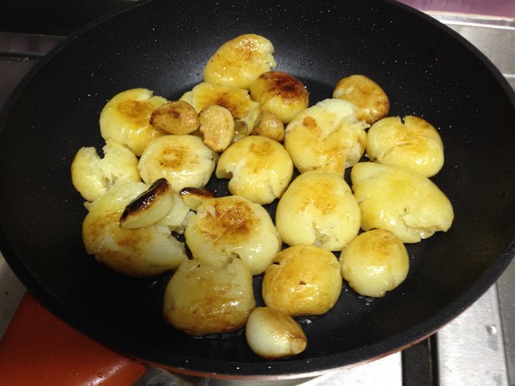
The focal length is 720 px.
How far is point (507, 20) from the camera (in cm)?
50.5
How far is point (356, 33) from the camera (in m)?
0.459
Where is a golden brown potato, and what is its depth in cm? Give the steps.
Pixel: (129, 241)
Edges: (90, 207), (171, 269)
Apparent span = sqrt((171 - 90)**2 + (269 - 207)**2) = 102 px
Real span ~ 5.3 cm
Depth = focal length * real span / apparent span = 720 * 5.3 / 102 = 37.4 cm
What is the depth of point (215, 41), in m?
0.473
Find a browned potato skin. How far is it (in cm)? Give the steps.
Pixel: (209, 298)
Edges: (164, 305), (252, 291)
Apparent span = sqrt((252 - 164)**2 + (305 - 291)**2) = 89 px
Real span ~ 4.4 cm
Depth = focal length * real span / apparent span = 720 * 4.4 / 89 = 35.6 cm
